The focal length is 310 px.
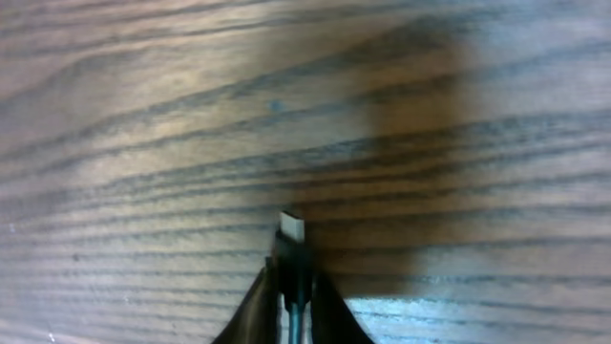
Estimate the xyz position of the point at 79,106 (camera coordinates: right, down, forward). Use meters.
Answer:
(-0.075, -0.022, 0.104)

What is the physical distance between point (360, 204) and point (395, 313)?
0.037 metres

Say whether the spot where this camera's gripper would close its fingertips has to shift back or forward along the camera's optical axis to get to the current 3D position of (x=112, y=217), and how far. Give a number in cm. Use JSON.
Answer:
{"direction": "forward", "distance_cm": 2.0}

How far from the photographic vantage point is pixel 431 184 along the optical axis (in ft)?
0.261

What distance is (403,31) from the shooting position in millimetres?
71

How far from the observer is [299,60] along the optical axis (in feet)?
0.262

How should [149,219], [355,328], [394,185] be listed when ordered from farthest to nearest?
[149,219]
[394,185]
[355,328]

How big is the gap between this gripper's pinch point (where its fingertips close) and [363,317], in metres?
0.022

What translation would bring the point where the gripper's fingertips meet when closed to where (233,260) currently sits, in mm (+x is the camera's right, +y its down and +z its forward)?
(-23, -5, 10)

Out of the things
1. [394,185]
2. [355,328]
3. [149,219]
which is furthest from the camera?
[149,219]

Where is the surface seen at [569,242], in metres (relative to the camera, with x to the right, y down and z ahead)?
(0.065, 0.017, 0.075)

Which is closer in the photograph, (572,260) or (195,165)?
(572,260)

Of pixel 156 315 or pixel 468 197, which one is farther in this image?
pixel 156 315

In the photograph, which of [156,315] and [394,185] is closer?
[394,185]

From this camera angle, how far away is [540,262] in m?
0.078

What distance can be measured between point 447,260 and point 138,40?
0.108 m

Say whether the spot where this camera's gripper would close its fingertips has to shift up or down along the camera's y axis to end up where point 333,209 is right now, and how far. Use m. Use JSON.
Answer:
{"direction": "up", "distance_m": 0.024}

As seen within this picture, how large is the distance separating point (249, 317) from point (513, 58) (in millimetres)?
79

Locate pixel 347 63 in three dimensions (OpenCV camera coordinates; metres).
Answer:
(0.011, -0.027, 0.077)

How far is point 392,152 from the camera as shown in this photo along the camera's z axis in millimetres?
80

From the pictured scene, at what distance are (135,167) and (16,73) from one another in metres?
0.054

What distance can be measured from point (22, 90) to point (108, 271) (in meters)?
0.074

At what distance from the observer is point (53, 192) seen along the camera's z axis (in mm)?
119

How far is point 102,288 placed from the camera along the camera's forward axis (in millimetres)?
128

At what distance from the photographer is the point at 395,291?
0.091 meters

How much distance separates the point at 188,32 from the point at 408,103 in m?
0.062

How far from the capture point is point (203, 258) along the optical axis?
108 millimetres
